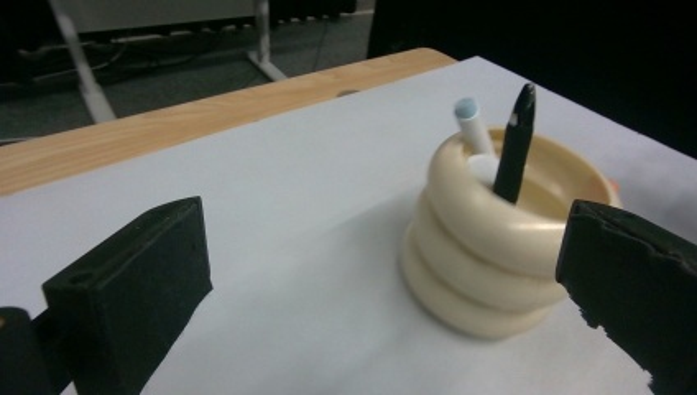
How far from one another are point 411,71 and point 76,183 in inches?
17.78

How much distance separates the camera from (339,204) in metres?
0.29

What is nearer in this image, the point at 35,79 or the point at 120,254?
the point at 120,254

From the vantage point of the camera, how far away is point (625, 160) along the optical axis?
1.325 feet

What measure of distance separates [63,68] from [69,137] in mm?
1550

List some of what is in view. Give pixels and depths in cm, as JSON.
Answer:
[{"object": "black pen", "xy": [515, 147], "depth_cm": 15.5}, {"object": "white pen", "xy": [474, 125], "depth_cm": 18.4}]

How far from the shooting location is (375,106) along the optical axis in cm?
41.5

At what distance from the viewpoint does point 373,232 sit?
273 millimetres

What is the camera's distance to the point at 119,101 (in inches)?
56.99

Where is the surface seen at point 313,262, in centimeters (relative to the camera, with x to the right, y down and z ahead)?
(-2.4, 4.4, 24.6)

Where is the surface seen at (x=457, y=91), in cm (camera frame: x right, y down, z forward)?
(14.5, -14.2, 47.4)

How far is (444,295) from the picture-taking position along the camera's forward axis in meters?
0.21

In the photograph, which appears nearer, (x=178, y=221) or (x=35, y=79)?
(x=178, y=221)

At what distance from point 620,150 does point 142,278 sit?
50.9cm

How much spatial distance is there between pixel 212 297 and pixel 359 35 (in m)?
2.39

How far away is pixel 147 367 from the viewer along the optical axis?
66 mm

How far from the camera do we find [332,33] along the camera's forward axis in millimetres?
2278

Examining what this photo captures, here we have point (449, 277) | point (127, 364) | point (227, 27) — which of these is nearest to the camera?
point (127, 364)
